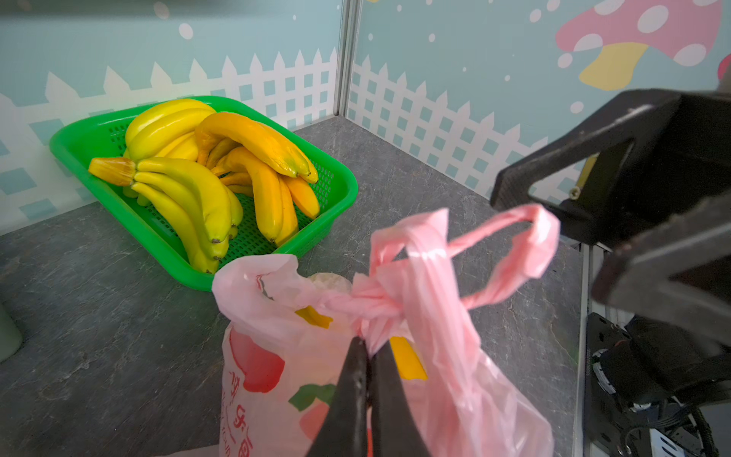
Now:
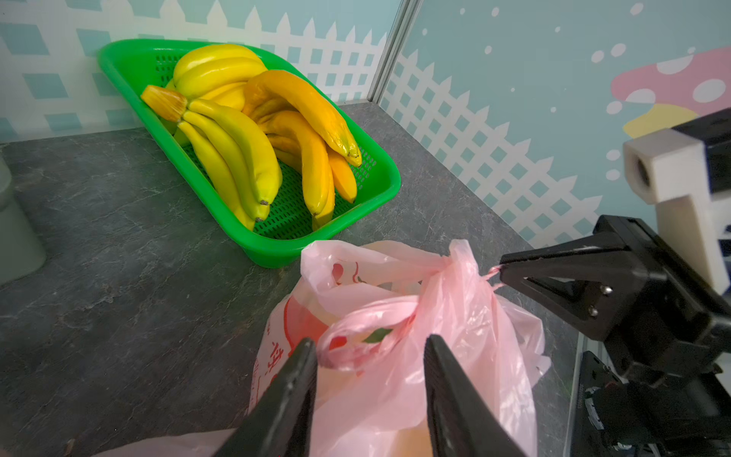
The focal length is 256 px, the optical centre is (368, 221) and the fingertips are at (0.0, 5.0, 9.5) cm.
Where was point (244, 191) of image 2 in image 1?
[201, 234]
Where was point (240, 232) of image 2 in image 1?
[188, 275]
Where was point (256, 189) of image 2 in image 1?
[207, 230]
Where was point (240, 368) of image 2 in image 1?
[216, 406]
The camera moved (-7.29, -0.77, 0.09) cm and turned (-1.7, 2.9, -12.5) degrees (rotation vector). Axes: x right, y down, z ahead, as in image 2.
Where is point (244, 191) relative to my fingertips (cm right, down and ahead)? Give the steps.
In image 1: (201, 234)
Lens distortion: small
Corrected for the turn = (201, 234) rotated by (1.7, -2.9, 12.5) degrees = (184, 188)
Disparity in x = 184 - 244 = -60 px
Pixels from centre = 184 - 368 = -184 px
Depth = (focal length · move right - pixels from centre · move ahead) / disparity = (256 · (-7.29) - (-184) · 0.09) / (-60) = (-1866.24 - (-16.56)) / (-60) = -1849.68 / (-60) = 30.8 cm
Right of the camera ≈ -15.1 cm
Down from the camera ≈ -3.4 cm
From the fingertips = (right, down, depth) - fingertips = (-15.1, -3.4, 30.8) - (0.0, 5.0, 9.5) = (-15.1, -8.4, 21.3) cm
Would the fingertips close on that exact spot? no
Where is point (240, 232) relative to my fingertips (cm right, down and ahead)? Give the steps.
In image 1: (188, 275)
Lens distortion: small
Corrected for the turn = (188, 275) rotated by (1.7, -2.9, 12.5) degrees = (162, 226)
Disparity in x = 162 - 240 = -78 px
Pixels from centre = 162 - 368 = -206 px
Depth = (focal length · move right - pixels from centre · move ahead) / disparity = (256 · (-7.29) - (-206) · 0.09) / (-78) = (-1866.24 - (-18.54)) / (-78) = -1847.7 / (-78) = 23.7 cm
Right of the camera = (x - centre x) · depth / focal length = (240 - 368) · 23.7 / 256 = -11.8 cm
Down from the camera = (y - centre y) · depth / focal length = (232 - 221) · 23.7 / 256 = 1.0 cm
From the fingertips = (right, down, depth) - fingertips = (-11.8, 1.0, 23.7) - (0.0, 5.0, 9.5) = (-11.8, -4.0, 14.2) cm
Would the fingertips close on that exact spot? no
